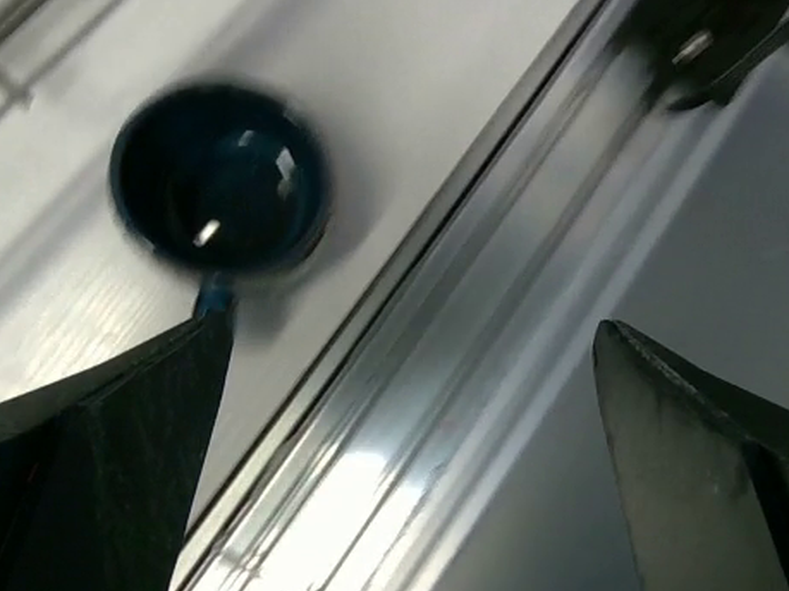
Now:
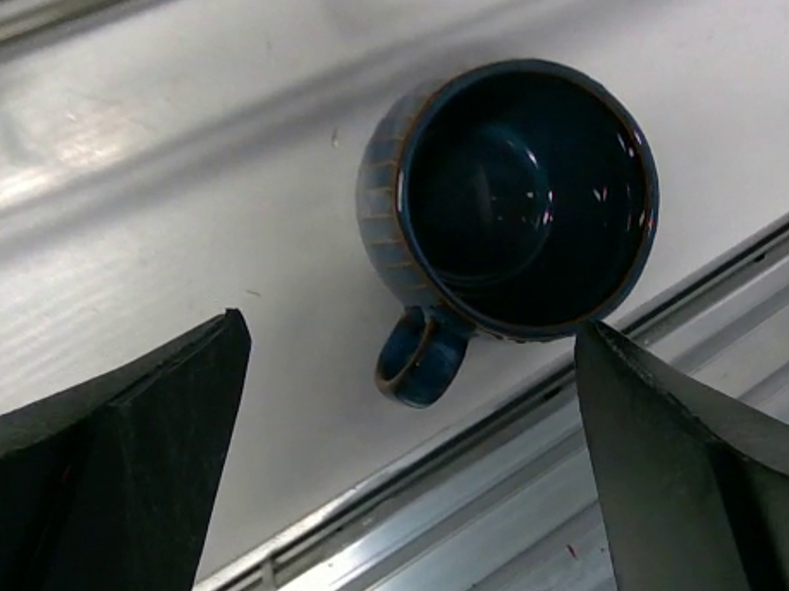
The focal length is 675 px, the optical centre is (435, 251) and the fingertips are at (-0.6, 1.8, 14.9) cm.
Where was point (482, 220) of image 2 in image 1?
[253, 212]
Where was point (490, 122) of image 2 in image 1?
[219, 138]
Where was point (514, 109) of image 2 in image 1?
[221, 121]
